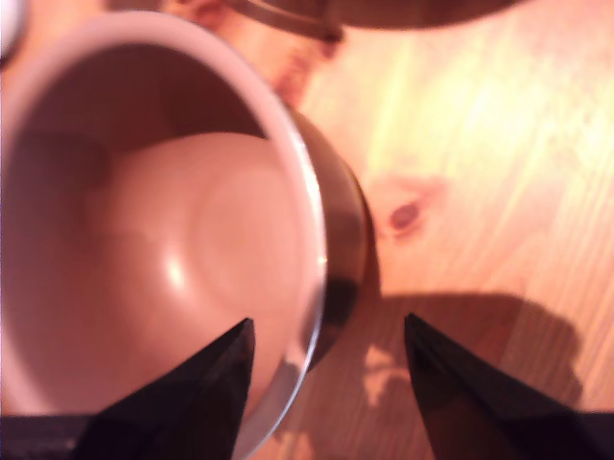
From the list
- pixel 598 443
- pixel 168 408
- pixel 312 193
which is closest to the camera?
pixel 598 443

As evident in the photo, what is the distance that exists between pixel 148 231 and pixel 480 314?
195 mm

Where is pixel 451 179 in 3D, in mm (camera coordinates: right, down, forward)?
(72, -25, 223)

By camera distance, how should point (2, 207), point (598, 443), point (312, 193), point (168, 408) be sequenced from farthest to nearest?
point (2, 207) > point (312, 193) > point (168, 408) > point (598, 443)

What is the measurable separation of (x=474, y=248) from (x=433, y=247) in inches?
0.79

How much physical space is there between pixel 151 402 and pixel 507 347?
0.183 metres

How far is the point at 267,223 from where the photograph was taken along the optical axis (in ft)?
0.825

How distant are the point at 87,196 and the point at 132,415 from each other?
191 mm

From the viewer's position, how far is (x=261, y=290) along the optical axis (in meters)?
0.255

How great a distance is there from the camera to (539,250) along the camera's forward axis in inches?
8.21

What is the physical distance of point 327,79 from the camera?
0.249 m

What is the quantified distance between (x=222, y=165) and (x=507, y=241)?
6.27 inches

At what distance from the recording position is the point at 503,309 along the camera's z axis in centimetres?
21.5

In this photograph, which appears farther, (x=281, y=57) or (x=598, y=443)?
(x=281, y=57)

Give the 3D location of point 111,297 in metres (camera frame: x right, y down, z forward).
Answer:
(-0.114, 0.040, 0.251)

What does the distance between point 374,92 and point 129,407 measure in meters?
0.203

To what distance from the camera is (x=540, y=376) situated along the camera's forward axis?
0.209 meters

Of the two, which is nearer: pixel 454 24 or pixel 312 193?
pixel 312 193

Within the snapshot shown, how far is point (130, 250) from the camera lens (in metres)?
0.262

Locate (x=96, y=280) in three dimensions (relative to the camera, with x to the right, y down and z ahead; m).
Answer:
(-0.121, 0.030, 0.248)

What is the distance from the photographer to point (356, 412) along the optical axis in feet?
0.799

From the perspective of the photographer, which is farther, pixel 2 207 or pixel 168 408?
pixel 2 207

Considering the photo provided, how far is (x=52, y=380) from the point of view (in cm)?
21.1
